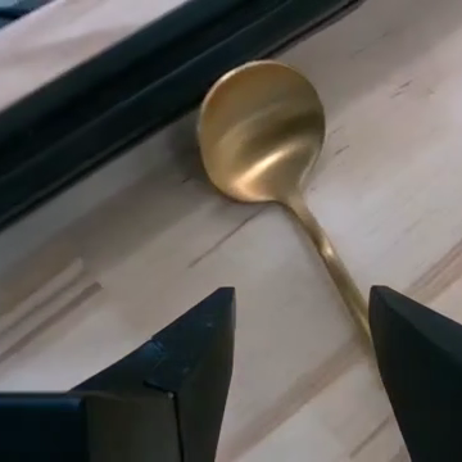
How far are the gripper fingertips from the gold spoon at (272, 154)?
4.2 centimeters
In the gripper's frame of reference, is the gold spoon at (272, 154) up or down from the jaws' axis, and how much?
up: 3.7 centimeters
